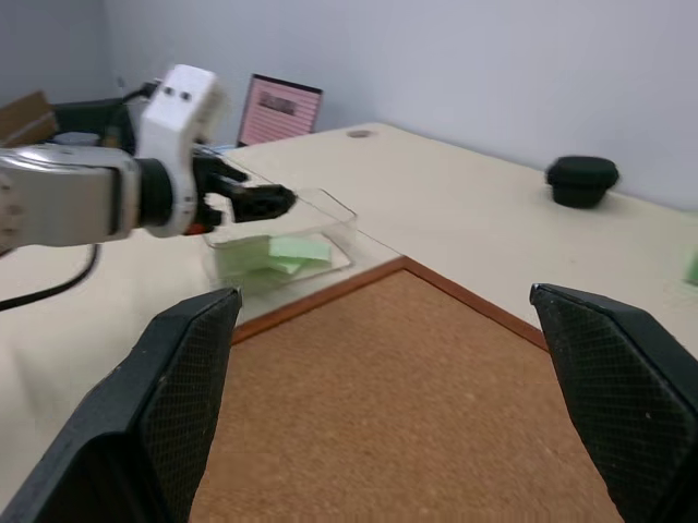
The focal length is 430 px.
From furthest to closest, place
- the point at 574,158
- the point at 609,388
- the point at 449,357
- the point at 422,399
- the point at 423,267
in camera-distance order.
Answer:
1. the point at 574,158
2. the point at 423,267
3. the point at 449,357
4. the point at 422,399
5. the point at 609,388

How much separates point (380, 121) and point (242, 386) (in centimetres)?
77.9

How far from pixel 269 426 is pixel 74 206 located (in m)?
0.170

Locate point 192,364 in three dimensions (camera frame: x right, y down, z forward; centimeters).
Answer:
(-2.5, 1.7, 7.2)

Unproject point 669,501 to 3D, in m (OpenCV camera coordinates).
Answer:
(0.046, 0.034, 0.060)

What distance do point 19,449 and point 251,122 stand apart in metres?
0.951

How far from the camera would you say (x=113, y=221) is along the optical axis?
26.2cm

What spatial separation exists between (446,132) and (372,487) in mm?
726

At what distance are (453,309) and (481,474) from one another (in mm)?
151

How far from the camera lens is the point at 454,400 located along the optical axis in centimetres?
27.7

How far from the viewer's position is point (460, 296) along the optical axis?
14.76 inches

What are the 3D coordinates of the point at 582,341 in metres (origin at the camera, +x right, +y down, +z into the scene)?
(0.046, 0.015, 0.081)

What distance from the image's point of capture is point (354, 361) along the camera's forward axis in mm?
307

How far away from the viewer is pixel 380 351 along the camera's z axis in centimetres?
31.6

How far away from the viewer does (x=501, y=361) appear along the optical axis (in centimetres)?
30.8

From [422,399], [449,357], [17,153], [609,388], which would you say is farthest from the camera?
[449,357]

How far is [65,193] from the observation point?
233 mm

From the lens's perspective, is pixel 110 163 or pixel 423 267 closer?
pixel 110 163

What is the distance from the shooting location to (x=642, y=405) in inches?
2.55

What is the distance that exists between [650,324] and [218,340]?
78mm

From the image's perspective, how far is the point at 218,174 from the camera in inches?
12.79

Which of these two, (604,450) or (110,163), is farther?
(110,163)

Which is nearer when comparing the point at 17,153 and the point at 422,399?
the point at 17,153
